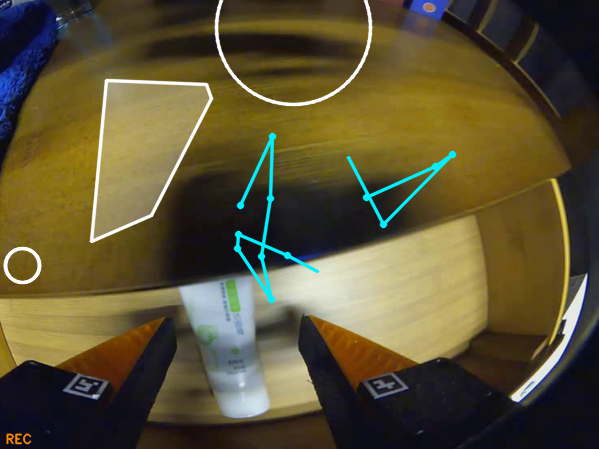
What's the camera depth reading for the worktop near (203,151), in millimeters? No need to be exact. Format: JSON {"estimate_mm": 69}
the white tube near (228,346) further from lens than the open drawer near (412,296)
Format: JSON {"estimate": false}
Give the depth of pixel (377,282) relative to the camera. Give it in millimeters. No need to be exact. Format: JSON {"estimate_mm": 194}
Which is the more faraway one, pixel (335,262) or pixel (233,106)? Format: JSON {"estimate": "pixel (335,262)"}
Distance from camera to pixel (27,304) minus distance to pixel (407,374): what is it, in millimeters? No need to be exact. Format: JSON {"estimate_mm": 61}
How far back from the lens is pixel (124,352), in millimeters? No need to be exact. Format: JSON {"estimate_mm": 85}
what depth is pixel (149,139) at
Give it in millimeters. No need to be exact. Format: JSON {"estimate_mm": 66}
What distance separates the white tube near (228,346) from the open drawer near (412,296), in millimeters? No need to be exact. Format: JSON {"estimate_mm": 149}
